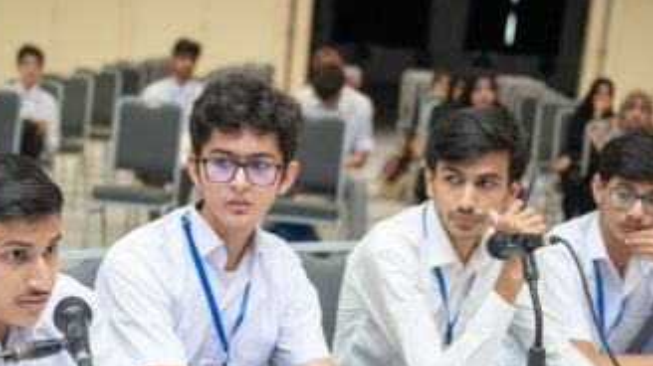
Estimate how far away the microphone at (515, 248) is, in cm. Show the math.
Edge pixels: (486, 243), (543, 246)
Physical size parallel to the image plane ≈ 10.5 cm
Size in pixels = √((543 − 486)² + (246 − 243)²) = 57 px
Focal length ≈ 1030 px
Depth = focal length × physical size / size in pixels = 1030 × 10.5 / 57 = 189.7 cm
